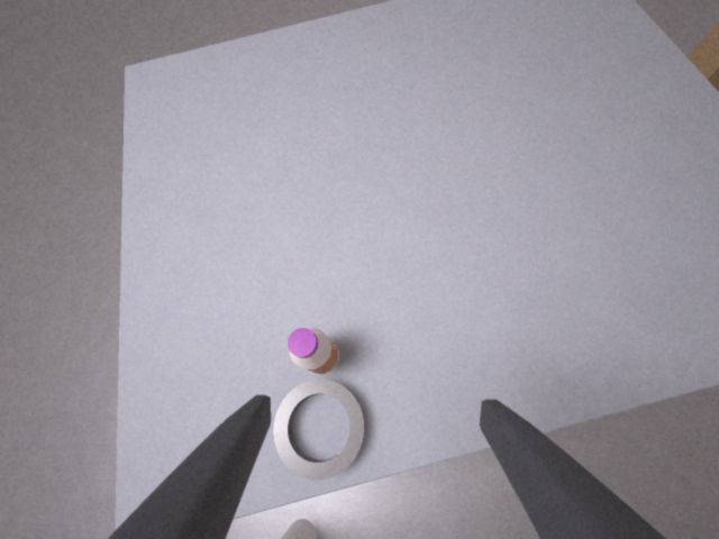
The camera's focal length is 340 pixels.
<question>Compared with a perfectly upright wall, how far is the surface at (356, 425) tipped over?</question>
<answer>90°</answer>
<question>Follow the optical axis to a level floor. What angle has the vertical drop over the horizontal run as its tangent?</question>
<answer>68°</answer>
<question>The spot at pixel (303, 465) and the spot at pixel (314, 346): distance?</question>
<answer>16 centimeters</answer>
